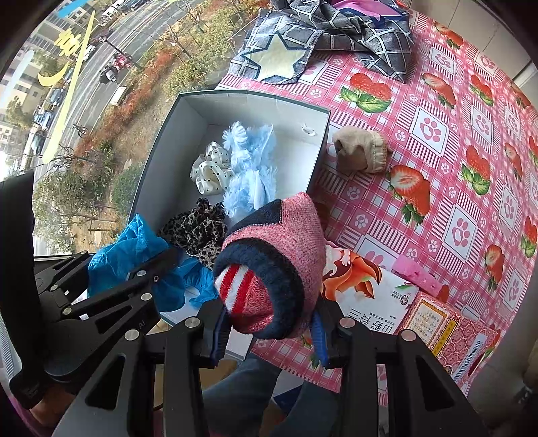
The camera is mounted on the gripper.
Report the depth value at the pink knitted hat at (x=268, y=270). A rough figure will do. 3 in.
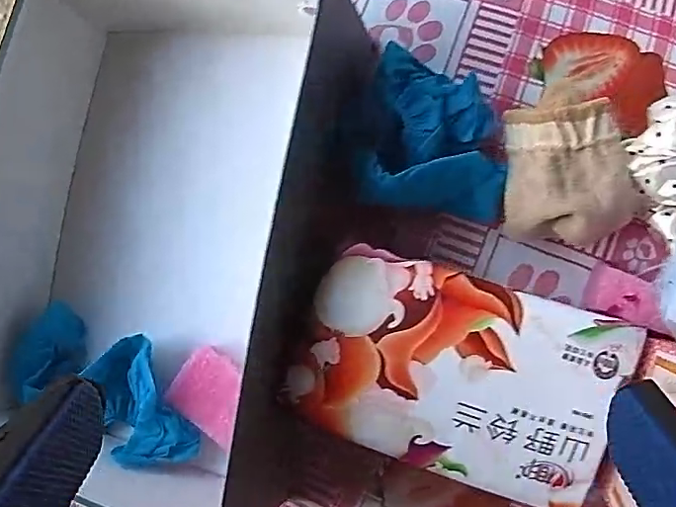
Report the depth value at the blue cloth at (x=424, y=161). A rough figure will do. 12 in.
